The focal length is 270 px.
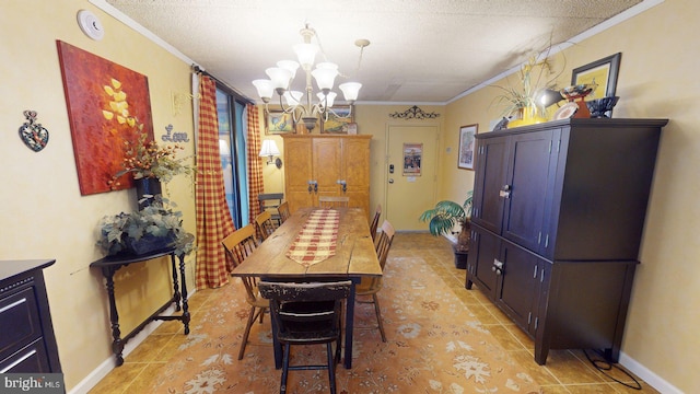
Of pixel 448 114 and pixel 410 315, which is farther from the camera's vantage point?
pixel 448 114

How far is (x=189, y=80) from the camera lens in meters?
2.76

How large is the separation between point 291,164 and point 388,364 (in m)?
3.25

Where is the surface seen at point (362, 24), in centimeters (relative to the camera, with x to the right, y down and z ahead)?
(9, -128, 199)

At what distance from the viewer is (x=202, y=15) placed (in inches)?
73.9

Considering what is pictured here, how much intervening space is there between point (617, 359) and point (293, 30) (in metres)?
3.37

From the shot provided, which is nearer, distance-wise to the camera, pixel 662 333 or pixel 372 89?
pixel 662 333

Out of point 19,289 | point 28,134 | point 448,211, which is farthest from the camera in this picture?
point 448,211

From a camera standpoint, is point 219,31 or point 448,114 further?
point 448,114

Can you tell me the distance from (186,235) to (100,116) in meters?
0.97

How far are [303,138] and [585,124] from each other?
138 inches

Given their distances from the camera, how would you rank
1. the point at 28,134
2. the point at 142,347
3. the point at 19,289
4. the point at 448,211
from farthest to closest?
the point at 448,211
the point at 142,347
the point at 28,134
the point at 19,289

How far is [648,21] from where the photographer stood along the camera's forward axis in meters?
1.71

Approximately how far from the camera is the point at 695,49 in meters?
1.48

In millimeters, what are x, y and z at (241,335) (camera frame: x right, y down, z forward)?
(-888, 1129, 2180)

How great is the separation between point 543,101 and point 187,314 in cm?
332

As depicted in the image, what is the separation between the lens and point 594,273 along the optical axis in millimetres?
1779

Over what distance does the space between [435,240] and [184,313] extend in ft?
12.3

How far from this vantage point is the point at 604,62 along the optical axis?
1967 millimetres

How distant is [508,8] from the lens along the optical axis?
177 centimetres

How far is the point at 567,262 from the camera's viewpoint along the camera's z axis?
69.2 inches

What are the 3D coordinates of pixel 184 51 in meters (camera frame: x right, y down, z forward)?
(-1.57, -1.37, 2.54)

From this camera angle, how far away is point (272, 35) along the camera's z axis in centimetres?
219
